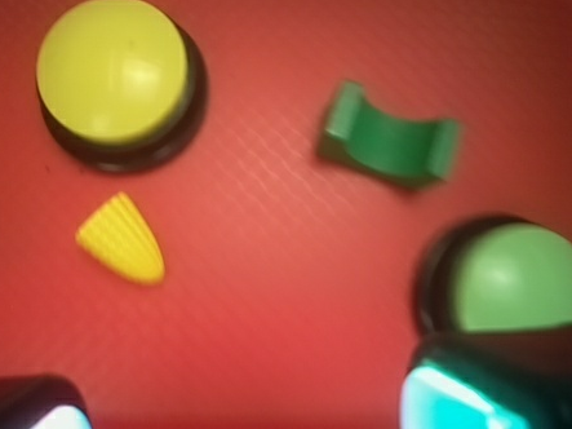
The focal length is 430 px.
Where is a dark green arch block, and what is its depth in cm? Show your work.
Position in the image: (391, 147)
Opposite edges: (326, 115), (451, 162)
Span in the image = √((451 - 326)² + (162 - 115)²) = 134 px
Real span ≈ 6.1 cm
Depth = focal length · real span / span in the image = 430 · 6.1 / 134 = 19.6 cm
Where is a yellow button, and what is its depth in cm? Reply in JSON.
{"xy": [115, 69], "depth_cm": 18.8}
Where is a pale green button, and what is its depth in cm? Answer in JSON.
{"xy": [524, 281], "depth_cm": 18.0}
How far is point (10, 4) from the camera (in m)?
0.225
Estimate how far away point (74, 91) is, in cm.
19.0
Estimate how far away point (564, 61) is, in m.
0.231
